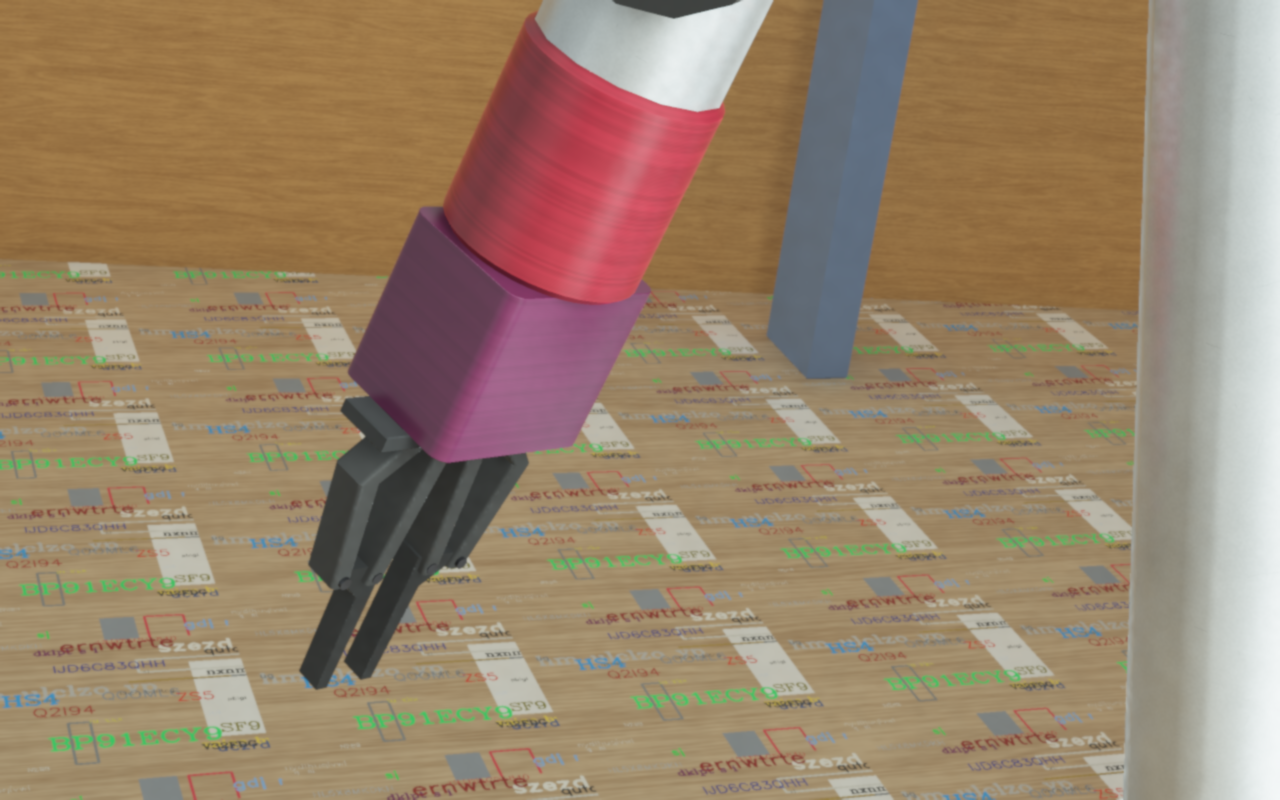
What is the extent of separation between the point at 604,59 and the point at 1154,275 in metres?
0.175

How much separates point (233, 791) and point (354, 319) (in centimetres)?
142.7

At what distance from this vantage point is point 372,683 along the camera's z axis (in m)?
2.789

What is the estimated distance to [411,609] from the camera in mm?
2969

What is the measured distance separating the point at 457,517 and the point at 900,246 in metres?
3.529

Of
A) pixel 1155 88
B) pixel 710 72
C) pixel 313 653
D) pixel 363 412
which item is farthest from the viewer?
pixel 313 653

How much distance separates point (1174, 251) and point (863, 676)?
2.413m

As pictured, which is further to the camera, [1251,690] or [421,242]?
[421,242]

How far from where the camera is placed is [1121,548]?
3.428 meters

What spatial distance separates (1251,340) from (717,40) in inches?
7.19

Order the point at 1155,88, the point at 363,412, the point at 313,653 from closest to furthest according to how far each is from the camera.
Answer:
the point at 1155,88 < the point at 363,412 < the point at 313,653

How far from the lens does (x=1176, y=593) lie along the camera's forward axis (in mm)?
623

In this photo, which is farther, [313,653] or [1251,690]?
[313,653]

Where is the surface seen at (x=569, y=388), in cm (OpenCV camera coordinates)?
(-2.3, -0.4, 73.8)

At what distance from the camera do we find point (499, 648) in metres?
2.908

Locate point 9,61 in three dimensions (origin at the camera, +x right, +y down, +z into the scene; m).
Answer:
(-1.053, -0.565, 3.734)

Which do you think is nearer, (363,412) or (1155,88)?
(1155,88)

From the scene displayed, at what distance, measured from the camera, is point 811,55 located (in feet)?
13.253

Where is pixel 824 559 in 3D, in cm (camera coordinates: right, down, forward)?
(26.9, 23.3, 326.1)

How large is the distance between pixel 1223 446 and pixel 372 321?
27.7 centimetres

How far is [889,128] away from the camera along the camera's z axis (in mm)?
3708

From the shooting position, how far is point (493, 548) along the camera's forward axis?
3155 mm

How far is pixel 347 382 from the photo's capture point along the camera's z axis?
3.602 m
